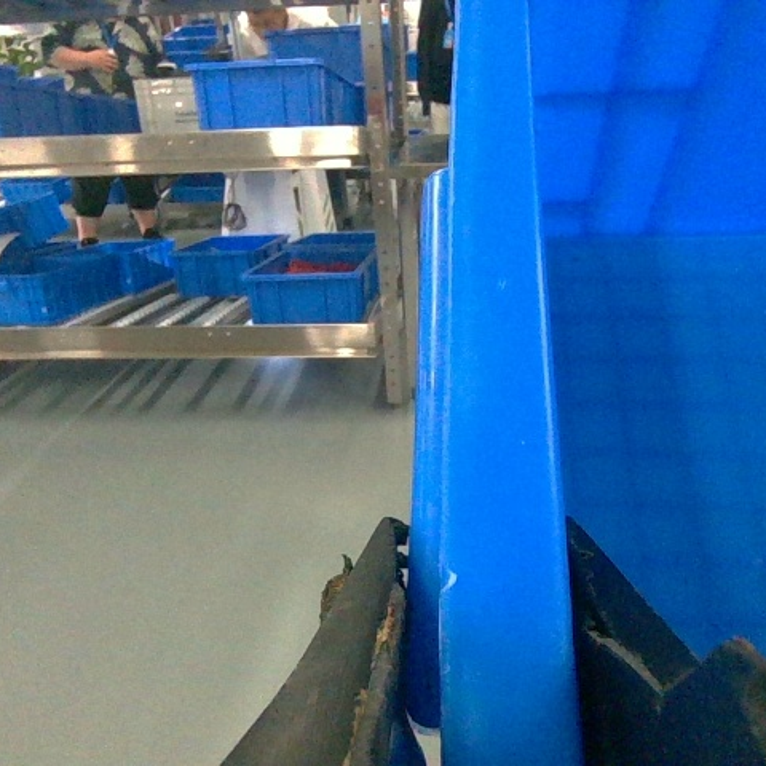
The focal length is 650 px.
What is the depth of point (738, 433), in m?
0.249
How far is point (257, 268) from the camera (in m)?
2.003
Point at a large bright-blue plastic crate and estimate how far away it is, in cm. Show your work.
Position in the image: (241, 94)
Endpoints: (275, 61), (277, 125)
Size in the image = sqrt((277 - 275)**2 + (125 - 61)**2) = 64 px
Actual size ~ 15.1 cm
Distance from the camera = focal length * actual size / size in the image = 650 * 15.1 / 64 = 153.4 cm
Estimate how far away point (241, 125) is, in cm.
167.0
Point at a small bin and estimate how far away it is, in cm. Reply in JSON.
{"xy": [284, 299], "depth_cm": 193.5}
